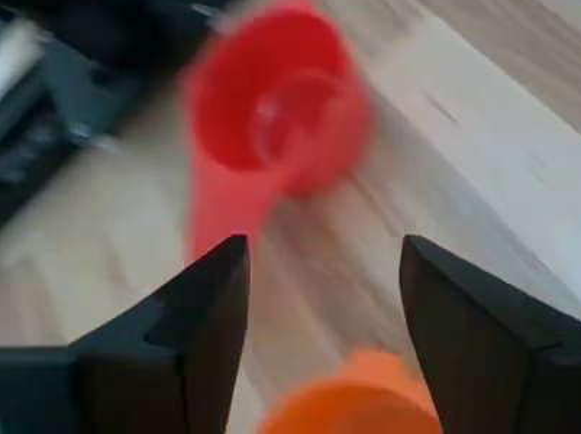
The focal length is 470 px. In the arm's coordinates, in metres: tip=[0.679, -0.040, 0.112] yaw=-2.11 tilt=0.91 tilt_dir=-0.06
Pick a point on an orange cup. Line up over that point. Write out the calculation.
Orange cup: pixel (316, 413)
Where the gripper would land: (430, 309)
Error right in the image ≈ -0.038 m
Error up in the image ≈ -0.037 m
Image right, in the arm's axes = (cos(yaw), sin(yaw)) = (cos(-2.11), sin(-2.11)) = (-0.513, -0.858)
Image up, in the arm's axes = (-sin(yaw), cos(yaw)) = (0.858, -0.513)
Move = error right × image right + error up × image up = -0.038 × (-0.513, -0.858) + (-0.037) × (0.858, -0.513) = (-0.012, 0.052) m
Goal = tip + move = (0.679, -0.040) + (-0.012, 0.052) = (0.667, 0.012) m
Distance to move = √((-0.012)² + 0.052²) = 0.053 m
Lined up before moving (within 0.02 m)? 0.053 ≥ 0.02, so no
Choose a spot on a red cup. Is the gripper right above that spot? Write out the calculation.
Red cup: pixel (278, 100)
Where the gripper would land: (430, 309)
Error right in the image ≈ -0.063 m
Error up in the image ≈ 0.111 m
Image right, in the arm's axes = (cos(yaw), sin(yaw)) = (cos(-2.11), sin(-2.11)) = (-0.513, -0.858)
Image up, in the arm's axes = (-sin(yaw), cos(yaw)) = (0.858, -0.513)
Move = error right × image right + error up × image up = -0.063 × (-0.513, -0.858) + 0.111 × (0.858, -0.513) = (0.128, -0.003) m
Goal = tip + move = (0.679, -0.040) + (0.128, -0.003) = (0.807, -0.043) m
Distance to move = √(0.128² + (-0.003)²) = 0.128 m
Lined up (within 0.02 m)? 0.128 ≥ 0.02, so no
